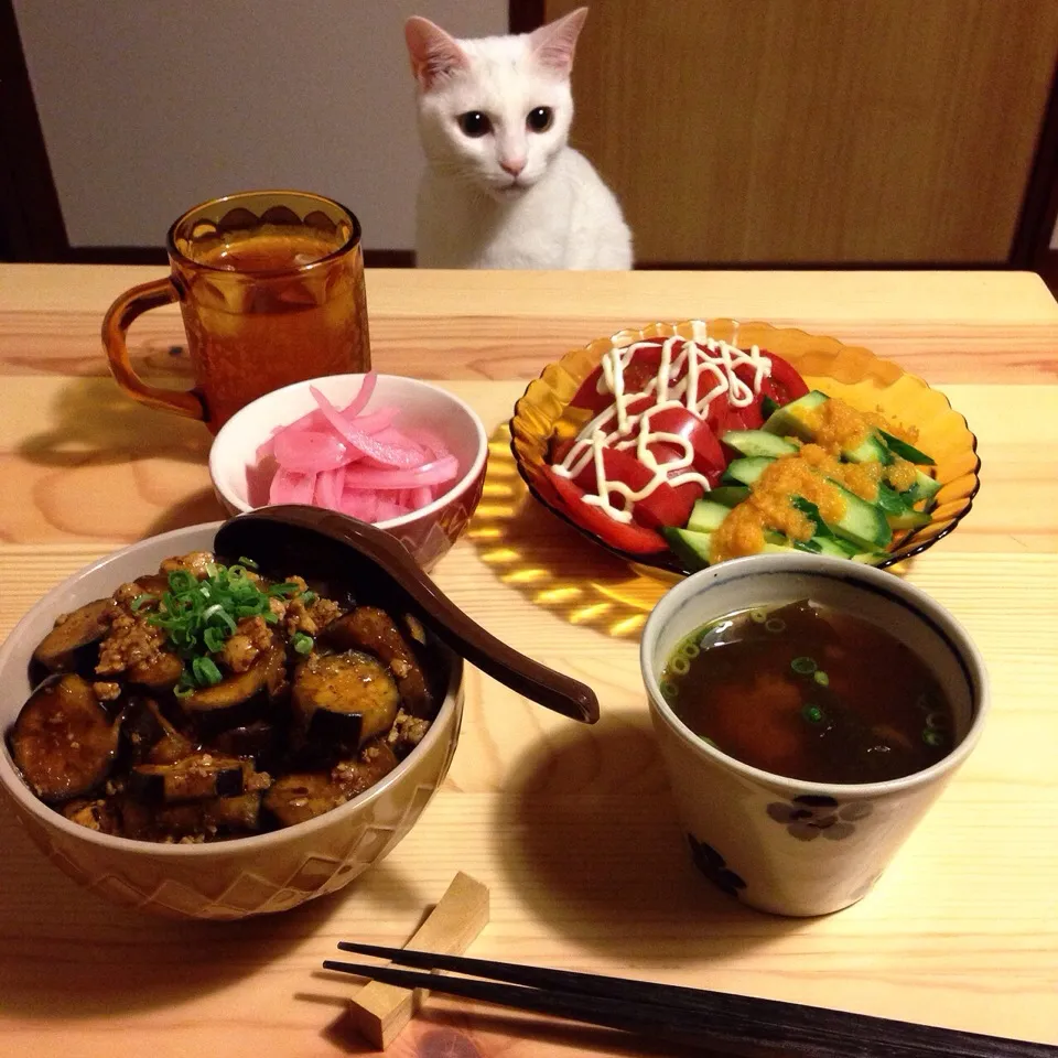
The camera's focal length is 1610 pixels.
**Question:** Is the brown plastic spoon at [402, 584] more distant from the camera than 30 centimetres? (Y/N)
**Answer:** Y

**Question:** What distance is pixel [176, 816] from the camera at? (in centimeters) Leave out the unit.
**Answer:** 46.9

**Question:** Is the white ceramic cup at [783, 811] nearer the camera than the amber glass mug at [252, 301] is? (Y/N)
**Answer:** Y

**Question:** What's the camera's distance to the small white bowl at [412, 412]? (in centimeters) Leave out the unit.
**Answer:** 65.9

**Question:** Can you tell how far the amber glass plate at [818, 373] is from the camera? (in centimeters) Leave out the unit.
**Answer:** 72.2

**Question:** Tell me how far into the scene the pickled red onion at [357, 461] sits, measured from the camera. (in centimeters) Leave out the unit.
**Answer:** 62.3

**Question:** How far away does pixel [865, 430] sit from the point where this was shot? (in centimeters) Leave out the unit.
**Answer:** 64.5

**Question:** What distance separates pixel [466, 586] from the camera? (in centimeters) Leave out the unit.
**Answer:** 62.3

